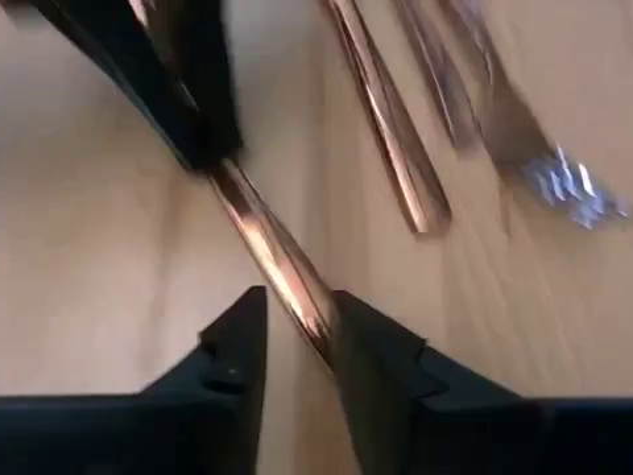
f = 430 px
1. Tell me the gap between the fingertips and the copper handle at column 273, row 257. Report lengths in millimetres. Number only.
34
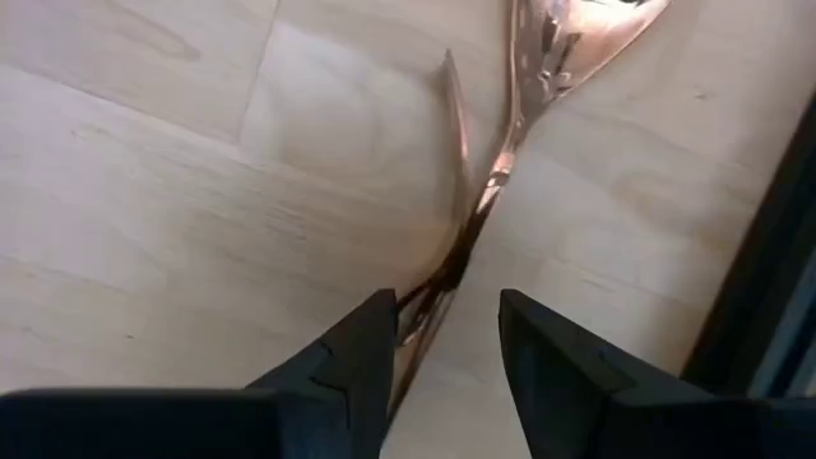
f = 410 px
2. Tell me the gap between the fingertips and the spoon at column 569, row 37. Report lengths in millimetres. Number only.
76
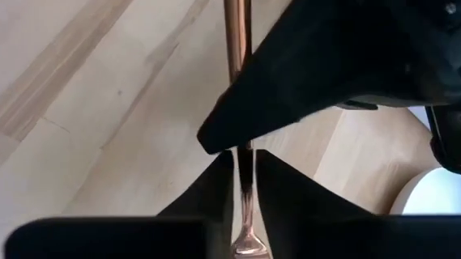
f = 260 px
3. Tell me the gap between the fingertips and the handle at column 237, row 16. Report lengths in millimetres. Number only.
56
